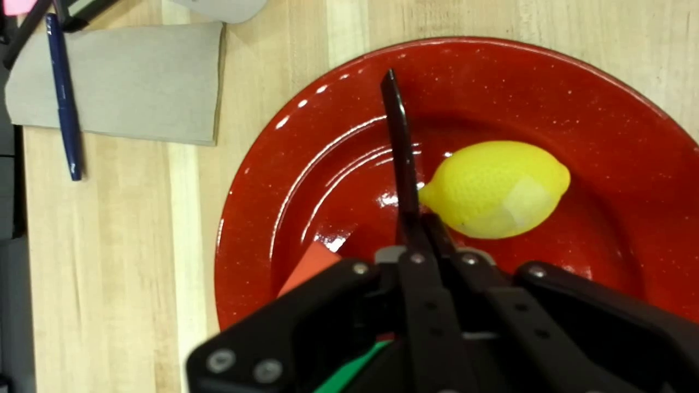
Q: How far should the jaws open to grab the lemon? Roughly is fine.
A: 2 inches
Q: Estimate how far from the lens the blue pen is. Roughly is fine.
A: 13 inches
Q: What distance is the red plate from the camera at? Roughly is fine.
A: 8 inches
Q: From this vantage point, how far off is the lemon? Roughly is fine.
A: 7 inches
